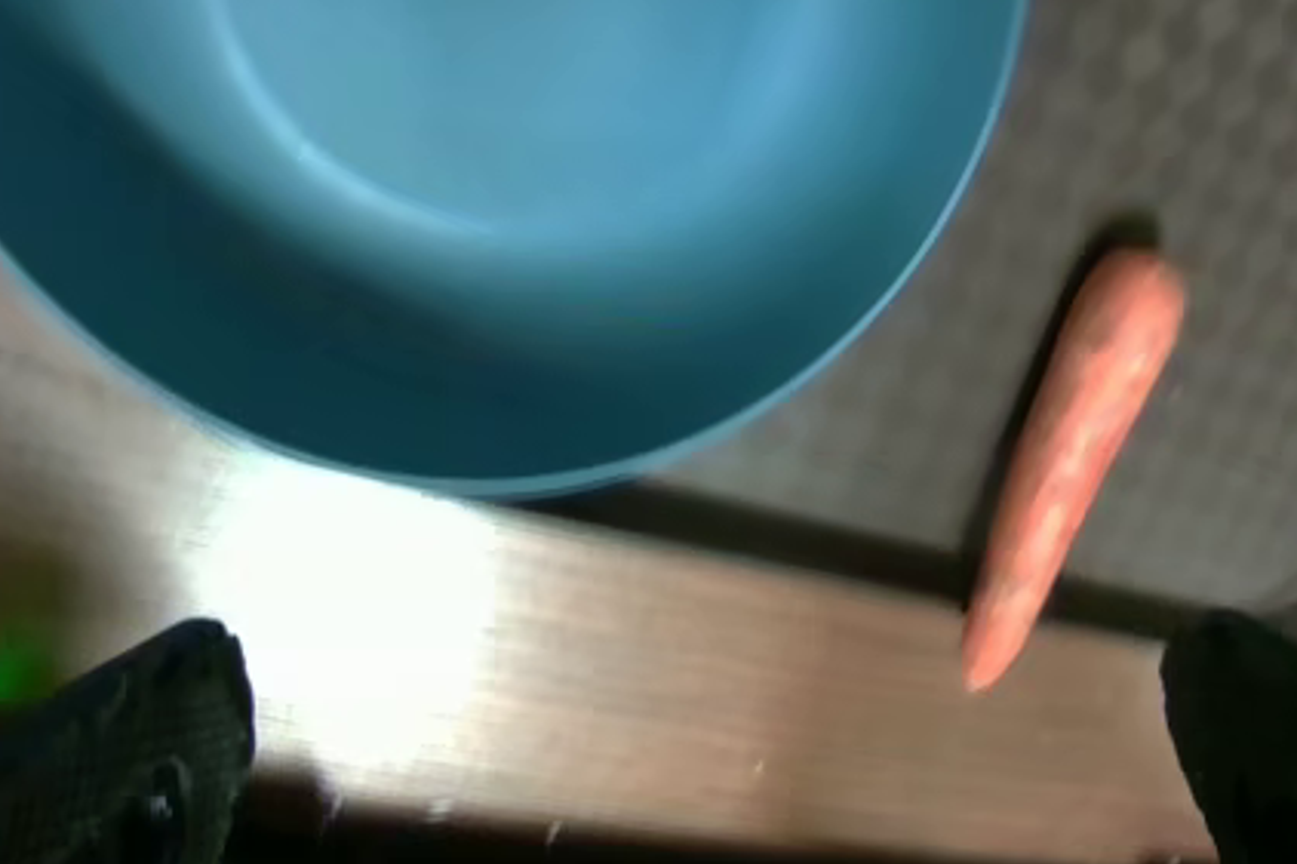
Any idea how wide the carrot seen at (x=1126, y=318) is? 2.4 cm.
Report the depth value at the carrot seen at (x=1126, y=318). 26.6 cm.
